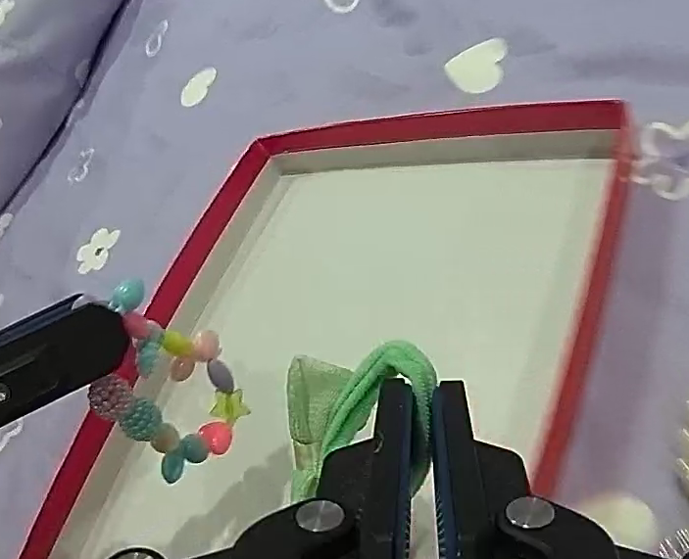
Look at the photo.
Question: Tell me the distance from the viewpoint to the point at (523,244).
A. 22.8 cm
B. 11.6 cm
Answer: A

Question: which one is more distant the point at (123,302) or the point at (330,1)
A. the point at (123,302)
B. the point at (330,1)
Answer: B

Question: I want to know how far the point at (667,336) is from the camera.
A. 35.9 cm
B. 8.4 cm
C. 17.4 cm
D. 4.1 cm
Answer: C

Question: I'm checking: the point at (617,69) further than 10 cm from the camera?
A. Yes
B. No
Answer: A

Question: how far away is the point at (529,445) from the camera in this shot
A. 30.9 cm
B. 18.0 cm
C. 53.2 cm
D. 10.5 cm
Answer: B

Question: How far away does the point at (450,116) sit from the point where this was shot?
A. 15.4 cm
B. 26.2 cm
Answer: B

